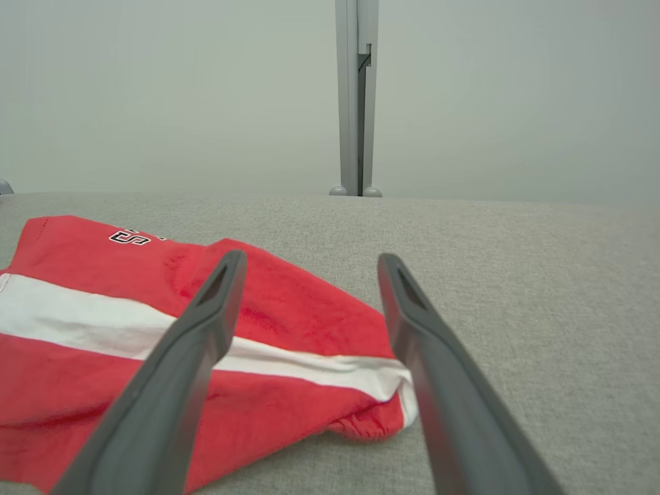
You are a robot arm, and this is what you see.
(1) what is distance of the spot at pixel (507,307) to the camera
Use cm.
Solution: 23.4cm or so.
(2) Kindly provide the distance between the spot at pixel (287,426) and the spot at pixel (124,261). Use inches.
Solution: Approximately 5.3in.
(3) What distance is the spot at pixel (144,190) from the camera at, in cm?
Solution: It's 80.2cm away.
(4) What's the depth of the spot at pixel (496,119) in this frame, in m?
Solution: I'd estimate 0.576m.
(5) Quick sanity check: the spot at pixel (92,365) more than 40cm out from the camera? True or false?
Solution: False.
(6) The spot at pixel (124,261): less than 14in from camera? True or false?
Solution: True.
